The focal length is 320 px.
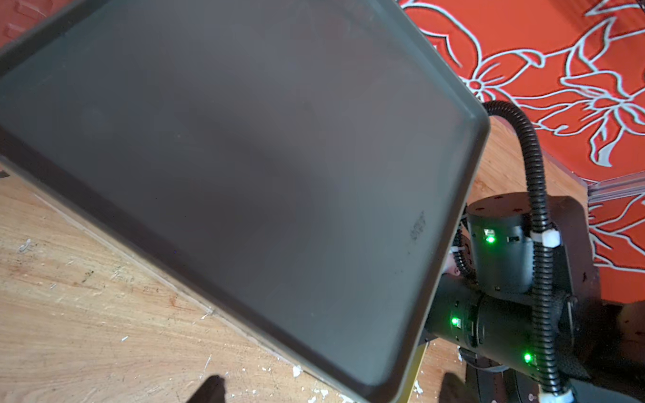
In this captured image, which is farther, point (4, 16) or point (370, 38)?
point (4, 16)

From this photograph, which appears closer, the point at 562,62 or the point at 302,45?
the point at 302,45

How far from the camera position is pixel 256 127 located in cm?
15.5

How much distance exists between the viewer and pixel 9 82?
0.369 feet

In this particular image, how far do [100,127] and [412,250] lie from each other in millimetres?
157

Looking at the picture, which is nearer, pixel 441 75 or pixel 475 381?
pixel 441 75

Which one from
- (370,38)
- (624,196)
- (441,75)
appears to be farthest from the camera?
(624,196)

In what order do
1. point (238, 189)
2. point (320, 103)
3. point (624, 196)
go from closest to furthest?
point (238, 189)
point (320, 103)
point (624, 196)

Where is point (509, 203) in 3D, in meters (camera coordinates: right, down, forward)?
(0.127, 0.001, 0.214)

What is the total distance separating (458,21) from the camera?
0.510 metres

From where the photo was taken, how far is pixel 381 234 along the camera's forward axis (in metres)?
0.176

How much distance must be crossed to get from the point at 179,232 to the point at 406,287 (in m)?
0.119

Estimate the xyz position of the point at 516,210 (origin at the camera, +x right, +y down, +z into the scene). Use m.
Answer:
(0.125, 0.005, 0.202)

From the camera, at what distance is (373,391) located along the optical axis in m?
0.150

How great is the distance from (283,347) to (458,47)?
572 millimetres

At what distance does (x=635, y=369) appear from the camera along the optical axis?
0.169 meters

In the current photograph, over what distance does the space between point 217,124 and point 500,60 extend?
57.2 centimetres

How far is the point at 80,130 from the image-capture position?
0.120 meters

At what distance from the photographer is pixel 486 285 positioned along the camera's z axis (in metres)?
0.223

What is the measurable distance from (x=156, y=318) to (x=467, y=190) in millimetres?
284

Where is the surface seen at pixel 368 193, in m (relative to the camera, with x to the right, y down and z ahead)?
(0.026, -0.004, 0.178)

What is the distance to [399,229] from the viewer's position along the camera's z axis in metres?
0.183

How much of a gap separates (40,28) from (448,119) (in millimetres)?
213
